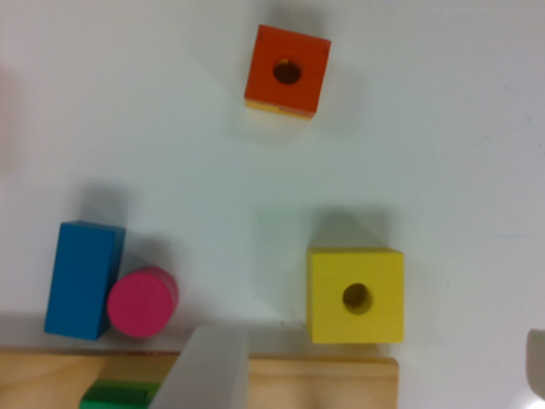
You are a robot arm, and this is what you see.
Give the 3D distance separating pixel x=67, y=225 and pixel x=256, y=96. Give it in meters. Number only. 0.123
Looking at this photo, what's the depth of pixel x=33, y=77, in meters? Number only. 0.308
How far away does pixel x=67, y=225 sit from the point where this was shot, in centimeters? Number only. 28.2
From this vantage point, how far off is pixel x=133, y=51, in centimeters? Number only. 30.9
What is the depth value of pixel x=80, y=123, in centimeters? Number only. 30.9
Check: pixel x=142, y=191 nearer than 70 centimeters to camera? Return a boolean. true
